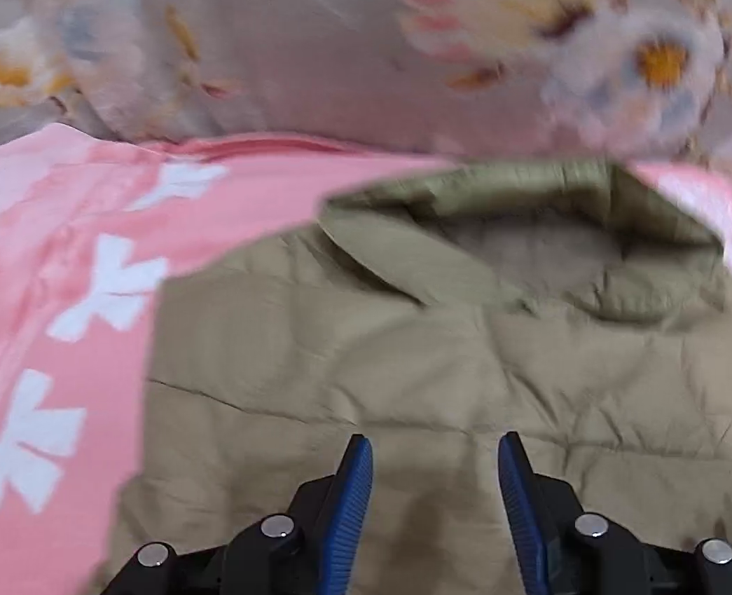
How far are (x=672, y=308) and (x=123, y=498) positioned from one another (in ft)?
1.06

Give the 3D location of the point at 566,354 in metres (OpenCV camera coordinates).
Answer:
(0.108, 0.030, 0.213)

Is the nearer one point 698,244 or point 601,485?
point 601,485

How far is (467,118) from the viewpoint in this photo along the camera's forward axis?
1.308 feet

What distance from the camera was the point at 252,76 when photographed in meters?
0.39

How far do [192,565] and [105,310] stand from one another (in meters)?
0.30

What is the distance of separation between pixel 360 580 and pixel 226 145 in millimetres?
439

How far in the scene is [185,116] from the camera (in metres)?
0.44

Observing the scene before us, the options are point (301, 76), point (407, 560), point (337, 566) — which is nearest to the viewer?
point (337, 566)

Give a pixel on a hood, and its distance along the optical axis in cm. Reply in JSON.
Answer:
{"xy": [412, 257], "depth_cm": 25.0}

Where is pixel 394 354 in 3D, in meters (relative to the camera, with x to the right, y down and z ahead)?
(0.015, 0.030, 0.227)

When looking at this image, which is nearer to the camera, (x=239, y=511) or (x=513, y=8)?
(x=239, y=511)

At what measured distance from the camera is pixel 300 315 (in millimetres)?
254

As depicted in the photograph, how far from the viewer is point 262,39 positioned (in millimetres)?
346

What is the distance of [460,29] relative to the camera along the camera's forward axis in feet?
1.02

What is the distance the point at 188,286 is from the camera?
10.49 inches

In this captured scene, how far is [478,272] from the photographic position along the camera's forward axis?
250mm

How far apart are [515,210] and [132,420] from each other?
29.0cm
